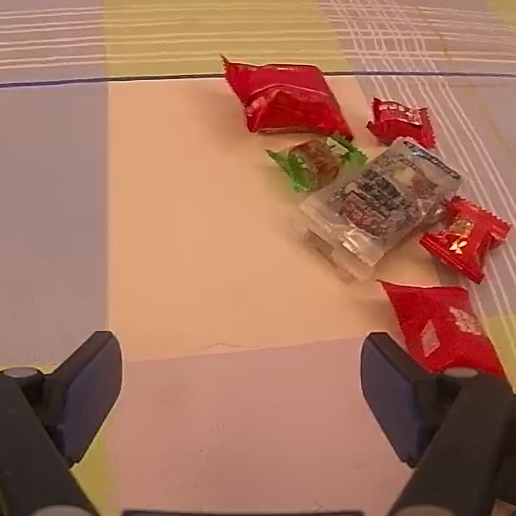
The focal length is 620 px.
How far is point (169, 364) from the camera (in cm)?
23.4
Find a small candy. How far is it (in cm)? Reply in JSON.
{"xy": [391, 119], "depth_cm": 32.0}
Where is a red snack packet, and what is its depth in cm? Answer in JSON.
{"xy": [280, 96], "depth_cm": 31.0}
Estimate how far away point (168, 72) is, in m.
0.36
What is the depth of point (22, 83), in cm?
33.9
